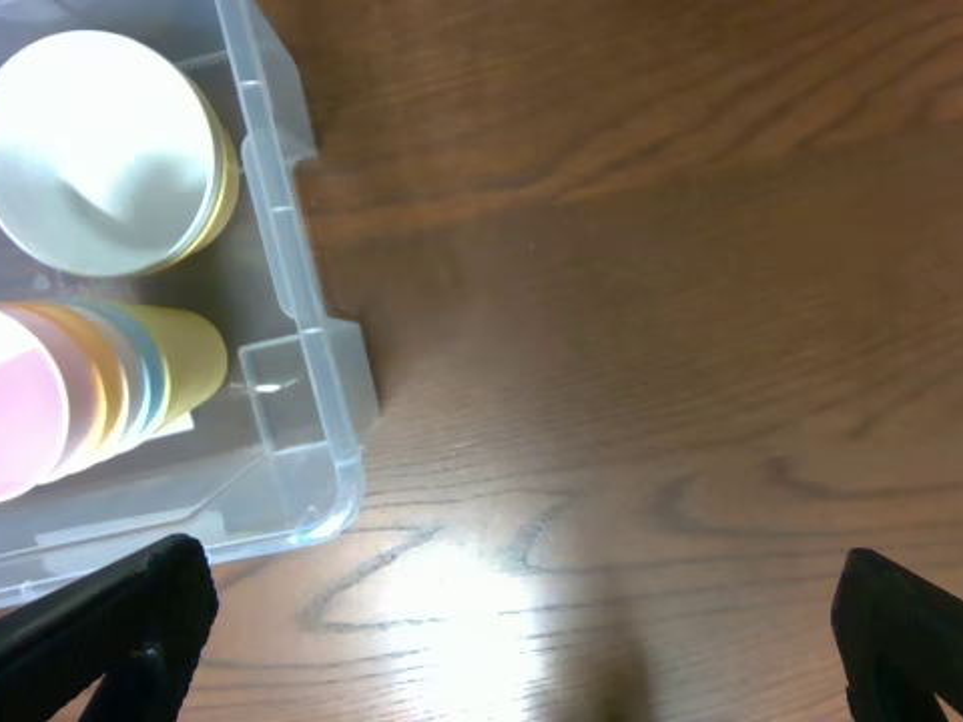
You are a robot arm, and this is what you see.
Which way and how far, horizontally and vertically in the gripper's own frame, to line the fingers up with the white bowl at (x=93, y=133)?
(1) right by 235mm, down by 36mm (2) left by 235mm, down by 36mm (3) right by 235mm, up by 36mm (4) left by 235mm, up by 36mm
(4)
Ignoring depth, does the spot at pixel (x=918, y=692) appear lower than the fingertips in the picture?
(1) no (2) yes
(2)
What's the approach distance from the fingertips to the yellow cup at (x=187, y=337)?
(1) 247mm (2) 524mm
(1)
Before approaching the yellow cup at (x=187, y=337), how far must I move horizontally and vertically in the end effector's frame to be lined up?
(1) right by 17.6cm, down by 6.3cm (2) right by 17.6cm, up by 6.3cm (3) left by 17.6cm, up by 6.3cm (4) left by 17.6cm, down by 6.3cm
(4)
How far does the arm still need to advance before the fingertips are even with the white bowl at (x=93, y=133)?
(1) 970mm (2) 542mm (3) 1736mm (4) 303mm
(4)
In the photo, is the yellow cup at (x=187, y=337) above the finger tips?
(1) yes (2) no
(1)
